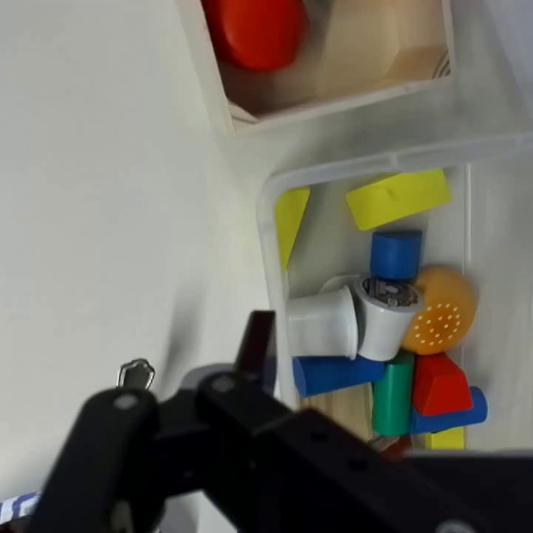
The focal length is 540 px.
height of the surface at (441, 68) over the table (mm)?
61
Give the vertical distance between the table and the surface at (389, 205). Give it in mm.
19
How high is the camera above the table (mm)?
341
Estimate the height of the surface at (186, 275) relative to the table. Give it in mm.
0
